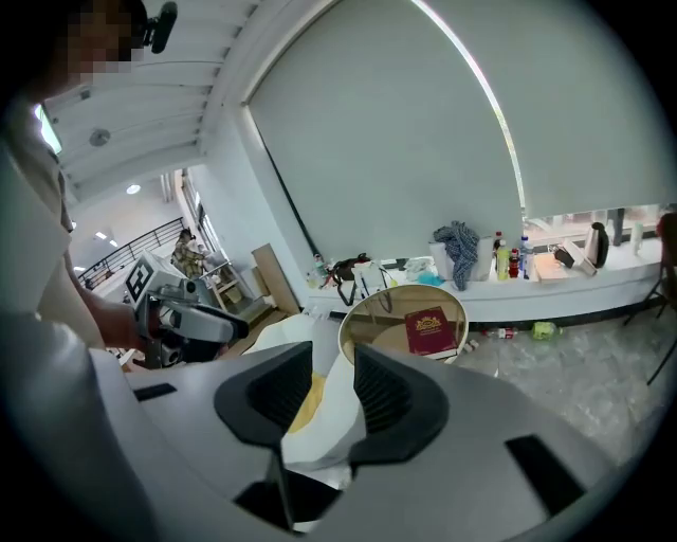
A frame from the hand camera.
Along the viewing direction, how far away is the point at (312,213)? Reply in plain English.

The distance from the camera to the point at (312,213) is 152.7cm.

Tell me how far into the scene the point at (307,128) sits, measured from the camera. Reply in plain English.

The point at (307,128) has a depth from the camera of 108.5cm.

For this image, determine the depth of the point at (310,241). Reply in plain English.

In camera coordinates, the point at (310,241) has a depth of 174.7cm.

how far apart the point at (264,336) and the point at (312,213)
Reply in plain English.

The distance of the point at (264,336) from the point at (312,213) is about 116.4cm.

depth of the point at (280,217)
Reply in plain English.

The distance from the camera to the point at (280,217) is 154.0cm.

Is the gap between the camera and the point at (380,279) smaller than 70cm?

no

